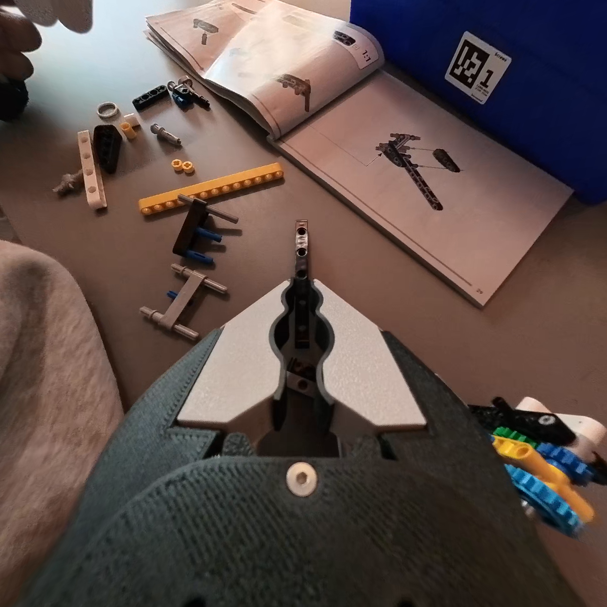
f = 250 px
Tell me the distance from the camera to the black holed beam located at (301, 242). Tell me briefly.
Looks like 16.2 centimeters.
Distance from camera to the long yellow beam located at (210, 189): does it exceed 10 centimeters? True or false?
True.
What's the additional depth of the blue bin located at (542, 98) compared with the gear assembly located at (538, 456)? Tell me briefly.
Estimated 8.3 centimeters.
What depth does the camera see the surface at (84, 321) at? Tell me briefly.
The surface at (84, 321) sits about 14.4 centimeters away.
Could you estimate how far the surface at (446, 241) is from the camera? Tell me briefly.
The depth is 17.3 centimeters.
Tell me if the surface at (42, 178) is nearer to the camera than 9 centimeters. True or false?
False.
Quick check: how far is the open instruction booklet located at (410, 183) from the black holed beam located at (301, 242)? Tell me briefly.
They're about 9.8 centimeters apart.
